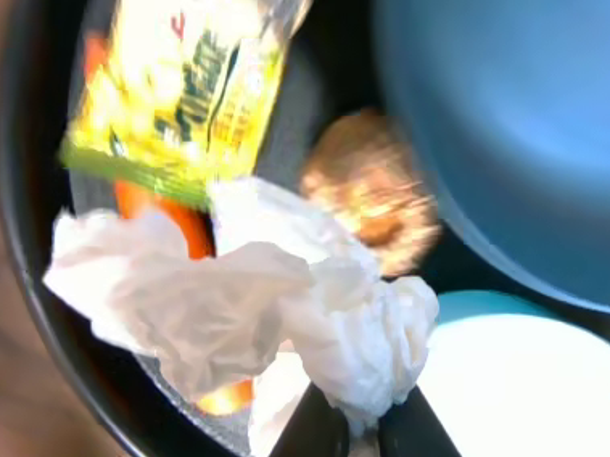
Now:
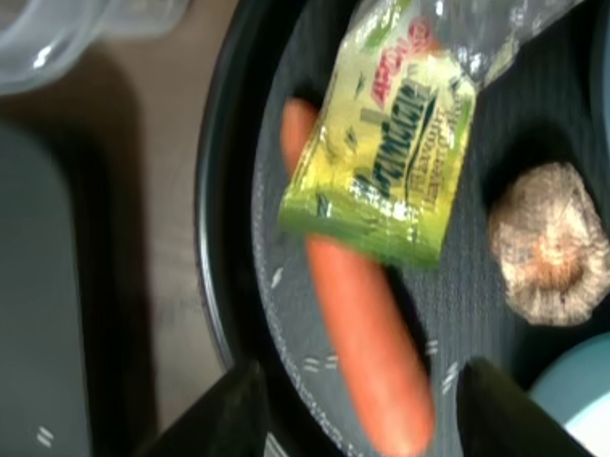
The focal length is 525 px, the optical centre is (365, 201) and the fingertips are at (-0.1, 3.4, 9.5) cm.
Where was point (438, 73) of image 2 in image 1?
[241, 12]
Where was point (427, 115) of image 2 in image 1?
[232, 57]
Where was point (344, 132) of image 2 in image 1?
[139, 72]
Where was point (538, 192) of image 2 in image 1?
[349, 142]
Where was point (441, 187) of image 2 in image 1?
[250, 132]
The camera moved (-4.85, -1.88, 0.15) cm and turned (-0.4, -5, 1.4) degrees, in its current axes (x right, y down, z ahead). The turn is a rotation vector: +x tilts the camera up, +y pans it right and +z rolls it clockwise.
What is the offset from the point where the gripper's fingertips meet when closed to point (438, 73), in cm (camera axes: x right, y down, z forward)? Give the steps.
Match in image 1: (241, 12)
Lens distortion: small
Without the rotation = (241, 12) rotated by (0.4, 5, -1.4) degrees = (284, 14)
Disparity in x = 284 - 438 = -154 px
Pixels from centre = 284 - 365 = -81 px
Depth = (focal length · move right - pixels from centre · move ahead) / disparity = (525 · (-4.85) - (-81) · 0.15) / (-154) = (-2546.25 - (-12.15)) / (-154) = -2534.1 / (-154) = 16.5 cm
Right of the camera = (x - centre x) · depth / focal length = (438 - 365) · 16.5 / 525 = 2.3 cm
Down from the camera = (y - centre y) · depth / focal length = (73 - 201) · 16.5 / 525 = -4.0 cm
From the fingertips = (right, down, depth) - fingertips = (2.3, -4.0, 16.5) - (-0.1, 3.4, 9.5) = (2.4, -7.4, 7.0) cm
Between the fingers? no
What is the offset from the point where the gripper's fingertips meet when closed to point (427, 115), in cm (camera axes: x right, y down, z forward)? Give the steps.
Match in image 1: (232, 57)
Lens distortion: small
Without the rotation = (232, 57) rotated by (0.4, 5, -1.4) degrees = (276, 58)
Disparity in x = 276 - 427 = -151 px
Pixels from centre = 276 - 365 = -89 px
Depth = (focal length · move right - pixels from centre · move ahead) / disparity = (525 · (-4.85) - (-89) · 0.15) / (-151) = (-2546.25 - (-13.35)) / (-151) = -2532.9 / (-151) = 16.8 cm
Right of the camera = (x - centre x) · depth / focal length = (427 - 365) · 16.8 / 525 = 2.0 cm
Down from the camera = (y - centre y) · depth / focal length = (115 - 201) · 16.8 / 525 = -2.8 cm
From the fingertips = (right, down, depth) - fingertips = (2.0, -2.8, 16.8) - (-0.1, 3.4, 9.5) = (2.1, -6.2, 7.3) cm
Between the fingers? no
